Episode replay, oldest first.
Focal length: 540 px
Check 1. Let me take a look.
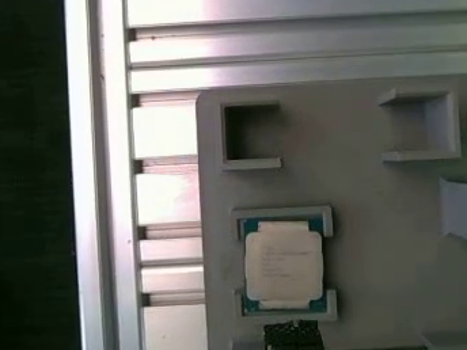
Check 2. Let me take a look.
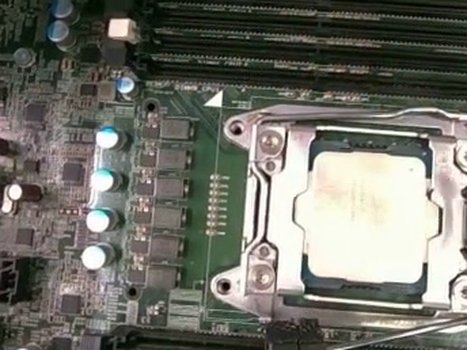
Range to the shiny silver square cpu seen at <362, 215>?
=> 7 inches.
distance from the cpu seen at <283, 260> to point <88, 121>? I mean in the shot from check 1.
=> 6 inches.
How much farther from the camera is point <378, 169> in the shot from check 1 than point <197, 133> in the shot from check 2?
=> 5 inches.
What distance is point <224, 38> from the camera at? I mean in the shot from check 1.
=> 13 inches.
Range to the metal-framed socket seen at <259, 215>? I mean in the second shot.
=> 7 inches.
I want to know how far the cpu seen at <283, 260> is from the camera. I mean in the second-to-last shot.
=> 12 inches.
